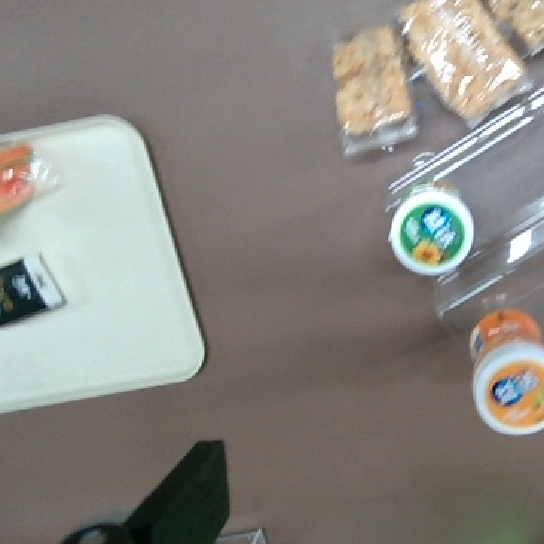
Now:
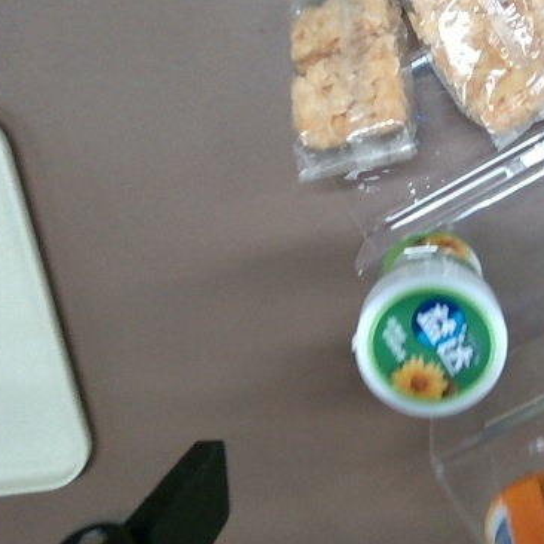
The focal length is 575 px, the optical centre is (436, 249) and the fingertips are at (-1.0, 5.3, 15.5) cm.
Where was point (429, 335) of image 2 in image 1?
[430, 227]
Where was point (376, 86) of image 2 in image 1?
[390, 92]
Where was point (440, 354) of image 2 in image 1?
[437, 237]
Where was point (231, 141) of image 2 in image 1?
[294, 134]
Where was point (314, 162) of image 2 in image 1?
[353, 144]
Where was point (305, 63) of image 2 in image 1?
[343, 80]
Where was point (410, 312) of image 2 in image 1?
[420, 214]
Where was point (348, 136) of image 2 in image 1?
[374, 126]
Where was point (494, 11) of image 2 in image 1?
[462, 40]
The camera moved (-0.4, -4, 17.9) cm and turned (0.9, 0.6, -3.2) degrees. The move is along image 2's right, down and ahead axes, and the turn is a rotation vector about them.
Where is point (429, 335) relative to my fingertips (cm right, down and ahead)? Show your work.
Same point in image 1: (430, 227)
Lens distortion: small
Corrected for the turn = (430, 227) rotated by (-0.9, -0.6, 3.2) degrees = (425, 236)
Shift in y = 236 - 335 = -99 px
Pixels from centre = 236 - 249 = -13 px
Depth = (focal length × move down - pixels from centre × move ahead) / shift = (575 × (-4) - (-13) × 17.9) / (-99) = (-2300 - (-232.7)) / (-99) = -2067.3 / (-99) = 20.9 cm
Right of the camera = (x - centre x) × depth / focal length = (429 - 436) × 20.9 / 575 = -0.3 cm
Down from the camera = (y - centre y) × depth / focal length = (335 - 249) × 20.9 / 575 = 3.1 cm
Offset = (right, down, depth) - fingertips = (-0.3, 3.1, 20.9) - (-1.0, 5.3, 15.5) = (0.7, -2.2, 5.4) cm
Would closing now pinch that exact spot? no
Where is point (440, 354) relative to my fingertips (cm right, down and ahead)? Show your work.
Same point in image 1: (437, 237)
Lens distortion: small
Corrected for the turn = (437, 237) rotated by (-0.9, -0.6, 3.2) degrees = (431, 246)
Shift in y = 246 - 354 = -108 px
Pixels from centre = 246 - 249 = -3 px
Depth = (focal length × move down - pixels from centre × move ahead) / shift = (575 × (-4) - (-3) × 17.9) / (-108) = (-2300 - (-53.7)) / (-108) = -2246.3 / (-108) = 20.8 cm
Right of the camera = (x - centre x) × depth / focal length = (440 - 436) × 20.8 / 575 = 0.1 cm
Down from the camera = (y - centre y) × depth / focal length = (354 - 249) × 20.8 / 575 = 3.8 cm
Offset = (right, down, depth) - fingertips = (0.1, 3.8, 20.8) - (-1.0, 5.3, 15.5) = (1.1, -1.5, 5.3) cm
Would closing now pinch that exact spot? no
